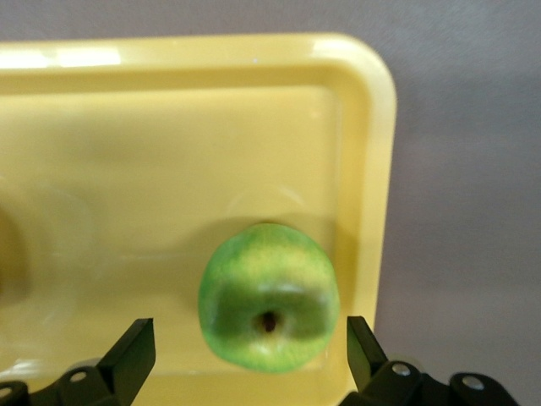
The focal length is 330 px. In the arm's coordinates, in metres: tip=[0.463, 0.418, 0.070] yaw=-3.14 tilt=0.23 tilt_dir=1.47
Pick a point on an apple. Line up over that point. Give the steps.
Apple: at (269, 302)
Going straight down, the gripper lands at: (250, 323)
Gap right in the picture ≈ 0.009 m
Gap up in the picture ≈ 0.014 m
Picture right, in the arm's axes = (cos(yaw), sin(yaw)) = (cos(-3.14), sin(-3.14)) = (-1.000, -0.002)
Picture up, in the arm's axes = (-sin(yaw), cos(yaw)) = (0.002, -1.000)
Move = gap right × picture right + gap up × picture up = 0.009 × (-1.000, -0.002) + 0.014 × (0.002, -1.000) = (-0.009, -0.014) m
New position = tip + move = (0.463, 0.418) + (-0.009, -0.014) = (0.454, 0.404) m
Length of the move = √((-0.009)² + (-0.014)²) = 0.017 m
Already lined up (within 0.02 m)? 0.017 < 0.02, so yes
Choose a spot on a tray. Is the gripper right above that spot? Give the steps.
Tray: at (147, 148)
Going straight down, the gripper lands at: (250, 323)
Gap right in the picture ≈ -0.066 m
Gap up in the picture ≈ 0.077 m
Picture right, in the arm's axes = (cos(yaw), sin(yaw)) = (cos(-3.14), sin(-3.14)) = (-1.000, -0.002)
Picture up, in the arm's axes = (-sin(yaw), cos(yaw)) = (0.002, -1.000)
Move = gap right × picture right + gap up × picture up = -0.066 × (-1.000, -0.002) + 0.077 × (0.002, -1.000) = (0.066, -0.077) m
New position = tip + move = (0.463, 0.418) + (0.066, -0.077) = (0.529, 0.341) m
Length of the move = √(0.066² + (-0.077)²) = 0.101 m
Lined up (within 0.02 m)? 0.101 ≥ 0.02, so no
